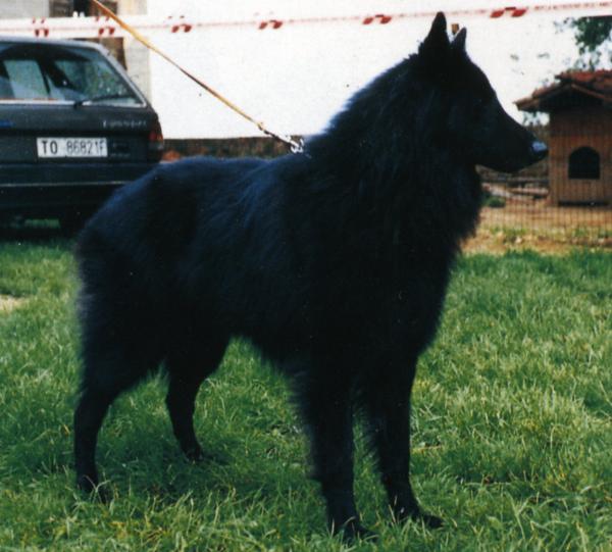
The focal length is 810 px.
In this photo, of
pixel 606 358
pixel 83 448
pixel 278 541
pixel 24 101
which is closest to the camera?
pixel 278 541

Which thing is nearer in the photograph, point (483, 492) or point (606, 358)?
point (483, 492)

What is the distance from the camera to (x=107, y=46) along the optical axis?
11078 mm

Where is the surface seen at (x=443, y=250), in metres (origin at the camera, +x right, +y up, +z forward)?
(0.39, 0.07, 2.31)

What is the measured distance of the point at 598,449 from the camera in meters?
2.74

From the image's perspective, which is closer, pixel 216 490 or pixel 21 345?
pixel 216 490

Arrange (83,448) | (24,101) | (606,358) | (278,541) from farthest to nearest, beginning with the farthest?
(24,101), (606,358), (83,448), (278,541)

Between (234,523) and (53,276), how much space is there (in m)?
3.81

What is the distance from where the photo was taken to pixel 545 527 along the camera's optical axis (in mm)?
2264

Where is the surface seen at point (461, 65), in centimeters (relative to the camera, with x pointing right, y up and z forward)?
(43, 58, 225)

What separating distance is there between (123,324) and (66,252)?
4.28 m

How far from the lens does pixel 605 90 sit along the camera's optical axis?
1042 centimetres

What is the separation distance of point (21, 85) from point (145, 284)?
13.8 ft

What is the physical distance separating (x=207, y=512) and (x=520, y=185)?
39.5ft

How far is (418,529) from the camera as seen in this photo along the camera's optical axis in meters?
2.32

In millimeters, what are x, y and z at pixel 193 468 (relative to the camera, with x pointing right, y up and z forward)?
(-388, -664, 2803)

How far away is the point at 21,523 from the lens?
2.37 m

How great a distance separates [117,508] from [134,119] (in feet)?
15.3

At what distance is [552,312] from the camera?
437cm

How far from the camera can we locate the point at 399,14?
232 inches

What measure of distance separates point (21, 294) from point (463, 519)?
12.9 feet

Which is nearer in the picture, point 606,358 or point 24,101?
point 606,358

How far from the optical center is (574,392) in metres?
3.29
